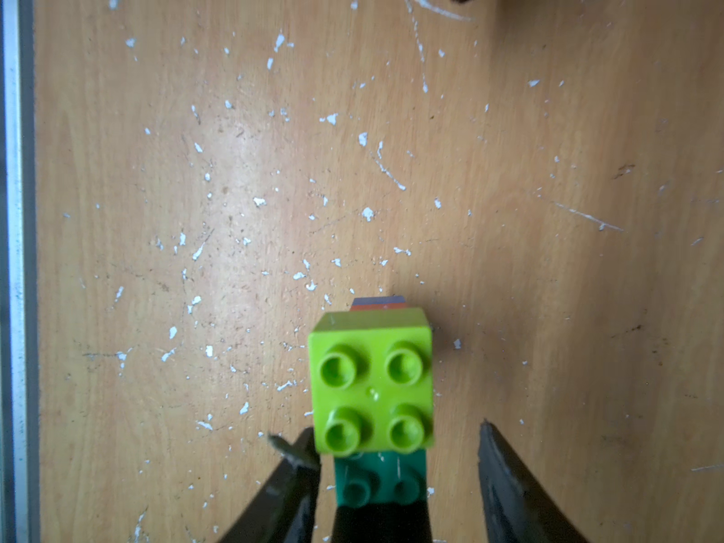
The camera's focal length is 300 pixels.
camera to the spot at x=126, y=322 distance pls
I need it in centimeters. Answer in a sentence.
The spot at x=126, y=322 has a depth from the camera of 24.5 cm.

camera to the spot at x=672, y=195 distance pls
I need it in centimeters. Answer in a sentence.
The spot at x=672, y=195 has a depth from the camera of 20.7 cm.

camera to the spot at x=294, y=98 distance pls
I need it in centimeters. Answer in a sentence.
The spot at x=294, y=98 has a depth from the camera of 21.8 cm.

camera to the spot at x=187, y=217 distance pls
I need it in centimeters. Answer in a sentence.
The spot at x=187, y=217 has a depth from the camera of 23.3 cm.

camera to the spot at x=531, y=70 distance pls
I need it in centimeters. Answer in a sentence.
The spot at x=531, y=70 has a depth from the camera of 20.5 cm.

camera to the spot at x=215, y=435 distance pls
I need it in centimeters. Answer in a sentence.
The spot at x=215, y=435 has a depth from the camera of 25.1 cm.

